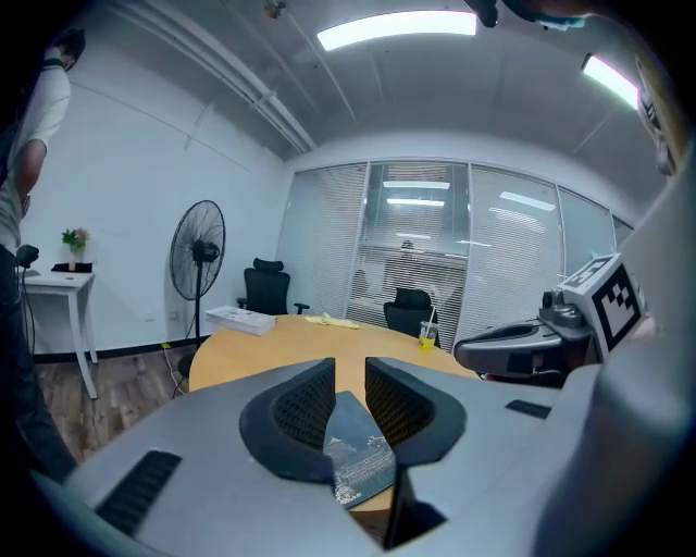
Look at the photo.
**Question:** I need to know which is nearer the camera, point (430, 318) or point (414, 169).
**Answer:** point (430, 318)

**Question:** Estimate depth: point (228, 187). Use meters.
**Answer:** 1.48 meters

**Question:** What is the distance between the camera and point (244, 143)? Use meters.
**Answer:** 1.48 meters

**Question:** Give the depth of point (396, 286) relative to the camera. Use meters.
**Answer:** 1.51 meters

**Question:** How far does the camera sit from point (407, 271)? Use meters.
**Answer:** 1.49 meters

